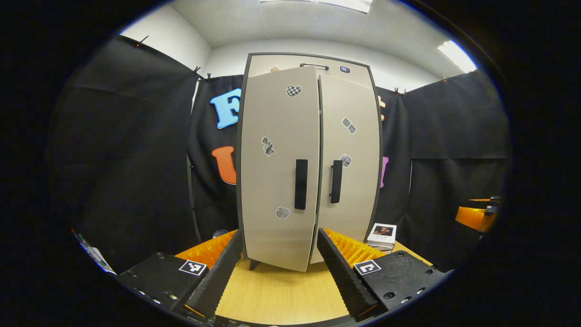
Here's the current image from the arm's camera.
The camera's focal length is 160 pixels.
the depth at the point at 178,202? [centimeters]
Somewhere near 81.6 centimeters.
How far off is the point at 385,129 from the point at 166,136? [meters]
Just about 1.562 meters.
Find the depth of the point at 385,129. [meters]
I'd estimate 1.031 meters.
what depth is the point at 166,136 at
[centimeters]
Its depth is about 68.7 centimeters.
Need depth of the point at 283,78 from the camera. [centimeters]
About 39.6 centimeters from the camera.
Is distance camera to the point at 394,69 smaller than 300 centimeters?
yes
